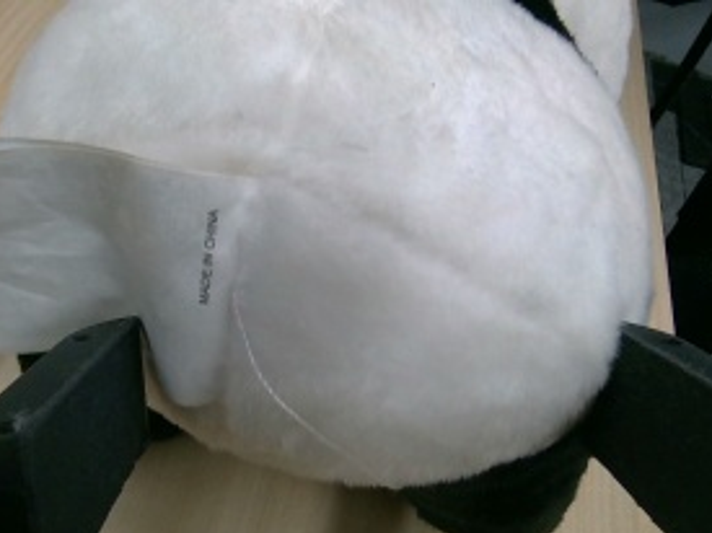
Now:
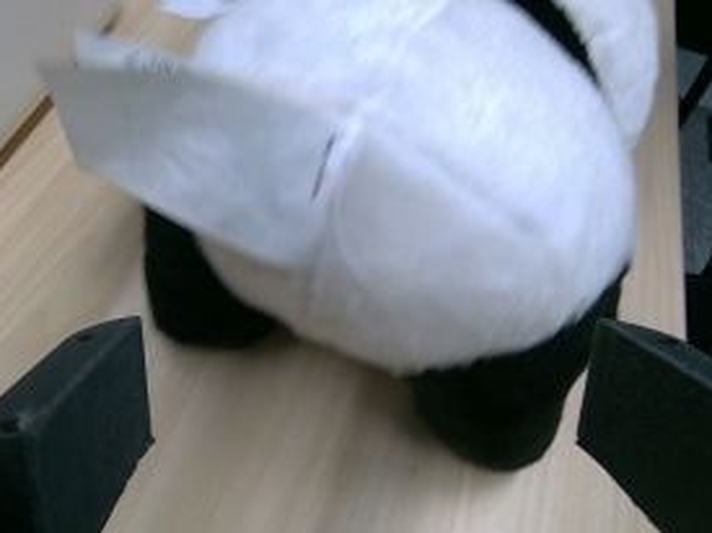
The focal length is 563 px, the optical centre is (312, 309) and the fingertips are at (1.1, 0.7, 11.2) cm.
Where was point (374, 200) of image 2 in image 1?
[295, 301]
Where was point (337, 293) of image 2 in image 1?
[264, 432]
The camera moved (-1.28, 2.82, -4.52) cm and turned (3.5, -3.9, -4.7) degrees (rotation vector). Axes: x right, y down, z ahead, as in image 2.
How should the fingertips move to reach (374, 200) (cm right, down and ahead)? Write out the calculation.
Same point in image 1: (295, 301)
Lens distortion: small
Without the rotation = (295, 301) rotated by (-3.5, 3.9, 4.7) degrees = (333, 336)
Shift in y = 336 - 200 = 136 px
Pixels from centre = 336 - 309 = 27 px
Depth = (focal length * move down - pixels from centre * move ahead) / shift = (563 * 2.82 - 27 * (-4.52)) / 136 = (1587.66 - (-122.04)) / 136 = 1709.7 / 136 = 12.6 cm
Right of the camera = (x - centre x) * depth / focal length = (374 - 312) * 12.6 / 563 = 1.4 cm
Down from the camera = (y - centre y) * depth / focal length = (200 - 309) * 12.6 / 563 = -2.4 cm
From the fingertips = (right, down, depth) - fingertips = (1.4, -2.4, 12.6) - (1.1, 0.7, 11.2) = (0.3, -3.1, 1.4) cm
Between the fingers? no
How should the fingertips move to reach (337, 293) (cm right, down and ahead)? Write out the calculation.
Same point in image 1: (264, 432)
Lens distortion: small
Without the rotation = (264, 432) rotated by (-3.5, 3.9, 4.7) degrees = (291, 465)
Shift in y = 465 - 293 = 172 px
Pixels from centre = 465 - 309 = 156 px
Depth = (focal length * move down - pixels from centre * move ahead) / shift = (563 * 2.82 - 156 * (-4.52)) / 172 = (1587.66 - (-705.12)) / 172 = 2292.78 / 172 = 13.3 cm
Right of the camera = (x - centre x) * depth / focal length = (337 - 312) * 13.3 / 563 = 0.6 cm
Down from the camera = (y - centre y) * depth / focal length = (293 - 309) * 13.3 / 563 = -0.4 cm
From the fingertips = (right, down, depth) - fingertips = (0.6, -0.4, 13.3) - (1.1, 0.7, 11.2) = (-0.5, -1.1, 2.1) cm
Between the fingers? no
